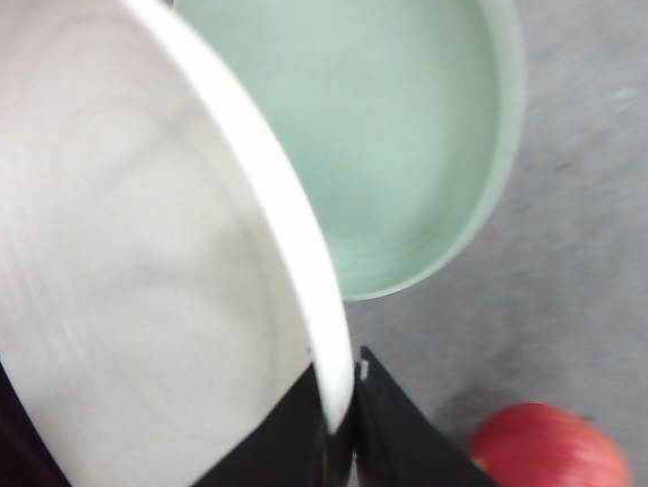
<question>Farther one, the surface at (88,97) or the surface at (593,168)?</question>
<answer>surface at (593,168)</answer>
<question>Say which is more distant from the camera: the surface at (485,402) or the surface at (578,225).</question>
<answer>surface at (578,225)</answer>
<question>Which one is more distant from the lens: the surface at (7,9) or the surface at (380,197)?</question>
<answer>surface at (380,197)</answer>
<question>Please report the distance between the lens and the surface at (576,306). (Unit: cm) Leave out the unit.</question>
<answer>35.8</answer>
